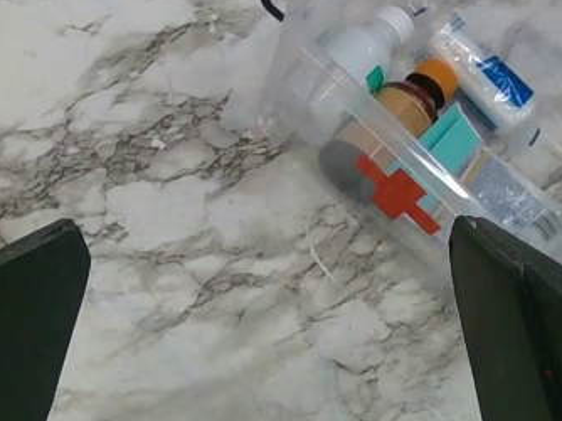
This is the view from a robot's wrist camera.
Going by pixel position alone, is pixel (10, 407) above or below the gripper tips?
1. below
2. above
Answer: 1.
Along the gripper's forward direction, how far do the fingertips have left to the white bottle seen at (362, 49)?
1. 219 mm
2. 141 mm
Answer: 1.
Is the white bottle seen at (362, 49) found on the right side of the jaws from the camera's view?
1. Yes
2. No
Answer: 1.
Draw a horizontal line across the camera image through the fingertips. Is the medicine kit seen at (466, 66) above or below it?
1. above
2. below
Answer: 1.
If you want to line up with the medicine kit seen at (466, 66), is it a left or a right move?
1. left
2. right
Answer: 2.
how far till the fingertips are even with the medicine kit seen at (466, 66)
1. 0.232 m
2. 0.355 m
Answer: 1.
